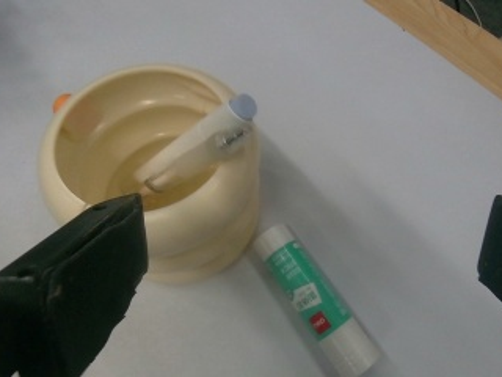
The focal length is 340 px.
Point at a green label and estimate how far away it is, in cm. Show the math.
Location: (325, 313)
Edge pixels: (277, 250), (337, 329)
Size in pixels = sqrt((337 - 277)^2 + (329 - 250)^2) = 99 px
True size ≈ 5.6 cm
Depth = focal length * true size / size in pixels = 340 * 5.6 / 99 = 19.2 cm
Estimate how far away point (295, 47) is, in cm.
31.6
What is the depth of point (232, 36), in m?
0.318
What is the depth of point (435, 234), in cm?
24.2
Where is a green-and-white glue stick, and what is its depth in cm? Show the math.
Location: (350, 349)
Edge pixels: (298, 313), (332, 288)
Size in pixels = sqrt((332 - 298)^2 + (313 - 288)^2) = 42 px
True size ≈ 2.5 cm
Depth = focal length * true size / size in pixels = 340 * 2.5 / 42 = 20.2 cm
